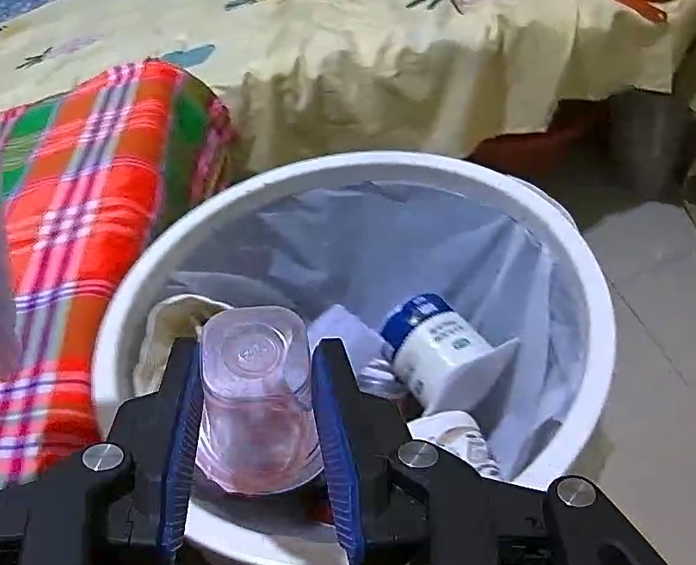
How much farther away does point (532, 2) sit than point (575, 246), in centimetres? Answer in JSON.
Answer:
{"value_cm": 43.1}
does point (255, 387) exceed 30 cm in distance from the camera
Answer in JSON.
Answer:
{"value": false}
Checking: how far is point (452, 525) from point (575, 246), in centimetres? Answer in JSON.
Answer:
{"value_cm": 20.4}
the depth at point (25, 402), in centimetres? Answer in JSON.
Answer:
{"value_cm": 21.8}
